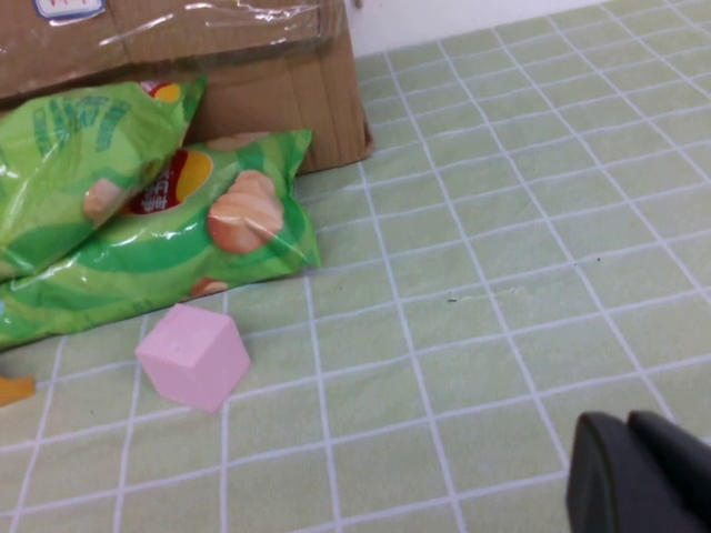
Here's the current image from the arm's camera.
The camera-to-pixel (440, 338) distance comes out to 13.4 inches.
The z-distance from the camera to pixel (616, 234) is 14.8 inches.
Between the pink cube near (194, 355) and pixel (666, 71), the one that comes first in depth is the pink cube near (194, 355).
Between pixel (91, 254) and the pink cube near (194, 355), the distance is 3.8 inches.
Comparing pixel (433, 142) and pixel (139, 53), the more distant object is pixel (433, 142).
